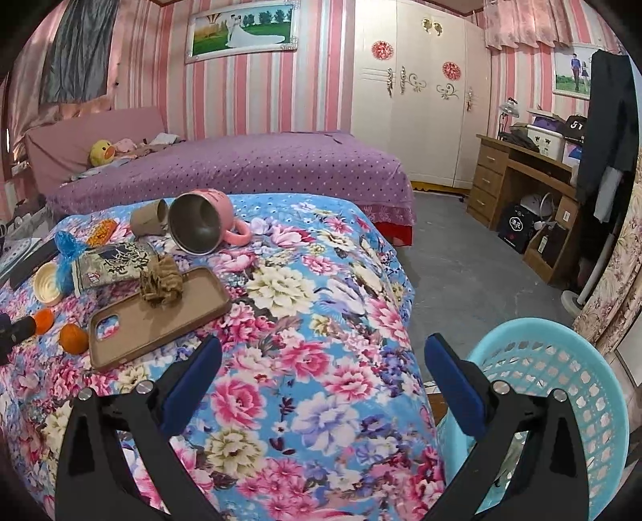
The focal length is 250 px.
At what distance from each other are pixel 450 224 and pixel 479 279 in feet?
2.349

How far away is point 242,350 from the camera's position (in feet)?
0.557

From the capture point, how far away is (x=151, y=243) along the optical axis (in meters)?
0.285

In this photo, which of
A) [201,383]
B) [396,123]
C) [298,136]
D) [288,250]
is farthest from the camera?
[396,123]

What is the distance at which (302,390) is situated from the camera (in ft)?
0.470

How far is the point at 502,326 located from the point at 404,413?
0.427 feet

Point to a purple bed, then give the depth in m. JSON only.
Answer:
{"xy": [257, 168], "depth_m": 0.884}

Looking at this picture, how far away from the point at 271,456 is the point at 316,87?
299.2 centimetres

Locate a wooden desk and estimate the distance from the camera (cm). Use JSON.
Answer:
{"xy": [518, 180], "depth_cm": 139.2}

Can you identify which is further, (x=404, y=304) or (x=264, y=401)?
(x=404, y=304)

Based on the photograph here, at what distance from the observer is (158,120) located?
2.130 meters

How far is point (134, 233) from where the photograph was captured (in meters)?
0.286

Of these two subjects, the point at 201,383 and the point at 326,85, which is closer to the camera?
the point at 201,383

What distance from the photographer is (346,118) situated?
2.280 m

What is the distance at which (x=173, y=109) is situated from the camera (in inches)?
85.33

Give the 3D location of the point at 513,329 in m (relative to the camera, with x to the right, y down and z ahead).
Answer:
(0.186, 0.064, 0.179)

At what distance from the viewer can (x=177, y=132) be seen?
234.2cm

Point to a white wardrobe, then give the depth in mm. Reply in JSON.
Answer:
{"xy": [417, 92], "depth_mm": 1824}

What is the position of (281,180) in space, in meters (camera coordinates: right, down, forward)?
(-0.156, -0.322, 0.913)

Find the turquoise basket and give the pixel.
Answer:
(562,369)

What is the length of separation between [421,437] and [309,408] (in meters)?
0.073

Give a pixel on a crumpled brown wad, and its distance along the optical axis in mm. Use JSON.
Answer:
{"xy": [161, 281], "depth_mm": 182}

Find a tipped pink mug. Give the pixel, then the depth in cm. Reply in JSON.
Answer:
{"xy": [205, 227], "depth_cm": 30.7}
